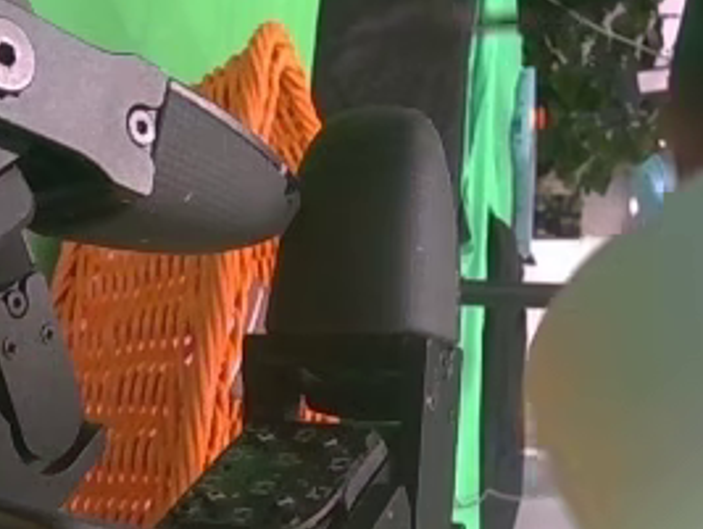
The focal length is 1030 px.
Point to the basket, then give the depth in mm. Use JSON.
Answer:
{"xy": [167, 348], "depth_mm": 336}

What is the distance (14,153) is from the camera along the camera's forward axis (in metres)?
0.095

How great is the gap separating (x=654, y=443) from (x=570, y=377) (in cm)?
3.0

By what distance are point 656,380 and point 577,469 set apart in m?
0.037

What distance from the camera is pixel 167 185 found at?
112mm

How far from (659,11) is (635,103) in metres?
3.354

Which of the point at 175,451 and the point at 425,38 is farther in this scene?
the point at 425,38

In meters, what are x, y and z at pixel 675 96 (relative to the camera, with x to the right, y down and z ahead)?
(0.090, -0.046, 0.295)

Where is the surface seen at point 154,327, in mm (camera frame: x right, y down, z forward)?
(-67, 22, 346)

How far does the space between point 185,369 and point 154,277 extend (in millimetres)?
46

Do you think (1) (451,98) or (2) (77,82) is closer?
(2) (77,82)

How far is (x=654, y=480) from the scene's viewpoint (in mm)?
250

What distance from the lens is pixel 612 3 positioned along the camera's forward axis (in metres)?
4.340

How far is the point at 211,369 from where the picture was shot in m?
0.319

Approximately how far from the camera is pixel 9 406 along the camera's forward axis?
13.8 cm

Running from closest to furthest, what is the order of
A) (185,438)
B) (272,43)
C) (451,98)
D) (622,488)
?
(622,488) → (185,438) → (272,43) → (451,98)

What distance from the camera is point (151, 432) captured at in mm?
323

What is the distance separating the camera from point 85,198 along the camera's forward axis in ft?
0.351
